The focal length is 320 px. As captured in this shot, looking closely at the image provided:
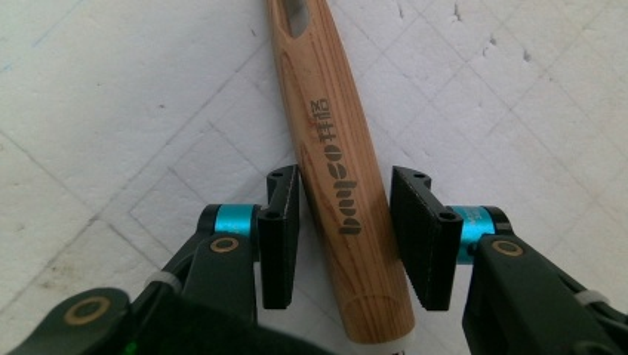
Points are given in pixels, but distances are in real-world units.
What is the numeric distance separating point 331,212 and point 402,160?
44mm

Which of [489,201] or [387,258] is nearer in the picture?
[387,258]

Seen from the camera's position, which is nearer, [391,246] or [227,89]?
[391,246]

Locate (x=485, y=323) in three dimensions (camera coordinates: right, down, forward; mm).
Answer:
(33, 28, 61)

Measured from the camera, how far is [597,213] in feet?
0.39

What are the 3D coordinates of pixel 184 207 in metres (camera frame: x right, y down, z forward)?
(-0.042, 0.010, 0.104)

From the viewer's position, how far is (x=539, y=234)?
0.382 ft

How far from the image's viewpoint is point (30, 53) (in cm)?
9.9

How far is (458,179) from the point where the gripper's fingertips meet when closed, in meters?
0.04

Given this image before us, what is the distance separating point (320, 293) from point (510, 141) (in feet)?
0.28

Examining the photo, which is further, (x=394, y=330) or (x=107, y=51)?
(x=107, y=51)

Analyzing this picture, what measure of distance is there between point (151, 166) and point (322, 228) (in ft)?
0.20

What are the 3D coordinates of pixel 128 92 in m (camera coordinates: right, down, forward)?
(-0.059, -0.027, 0.102)

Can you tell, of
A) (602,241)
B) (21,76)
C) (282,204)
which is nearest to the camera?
(282,204)

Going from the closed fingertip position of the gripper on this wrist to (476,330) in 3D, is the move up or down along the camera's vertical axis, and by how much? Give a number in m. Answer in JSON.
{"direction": "down", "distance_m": 0.024}

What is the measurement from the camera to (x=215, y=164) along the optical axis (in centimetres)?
10.5

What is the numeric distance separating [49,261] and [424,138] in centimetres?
12.9

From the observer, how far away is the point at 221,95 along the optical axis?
4.13 inches

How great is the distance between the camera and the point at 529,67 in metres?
0.12

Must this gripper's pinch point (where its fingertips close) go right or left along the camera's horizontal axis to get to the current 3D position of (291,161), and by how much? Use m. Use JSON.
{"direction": "left", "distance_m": 0.018}

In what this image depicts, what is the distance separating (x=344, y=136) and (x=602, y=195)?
0.360 feet

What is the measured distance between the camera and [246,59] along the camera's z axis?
10.6cm

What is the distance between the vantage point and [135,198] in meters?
0.10

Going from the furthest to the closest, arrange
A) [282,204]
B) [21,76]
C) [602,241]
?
1. [602,241]
2. [21,76]
3. [282,204]

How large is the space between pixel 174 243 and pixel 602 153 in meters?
0.16

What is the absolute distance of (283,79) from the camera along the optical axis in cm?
8.5

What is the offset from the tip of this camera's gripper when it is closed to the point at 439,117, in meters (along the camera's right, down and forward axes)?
(0.034, -0.027, 0.000)
